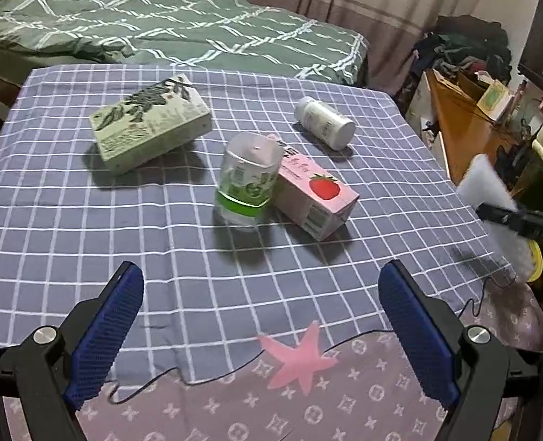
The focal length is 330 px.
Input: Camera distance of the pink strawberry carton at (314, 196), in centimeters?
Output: 29.2 centimeters
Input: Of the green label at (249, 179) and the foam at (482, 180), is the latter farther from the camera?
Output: yep
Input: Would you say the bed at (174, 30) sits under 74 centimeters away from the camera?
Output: nope
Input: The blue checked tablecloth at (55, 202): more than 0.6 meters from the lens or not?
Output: nope
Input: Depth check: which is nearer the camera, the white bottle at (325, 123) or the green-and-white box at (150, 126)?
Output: the green-and-white box
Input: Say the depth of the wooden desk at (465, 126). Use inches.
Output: 48.5 inches
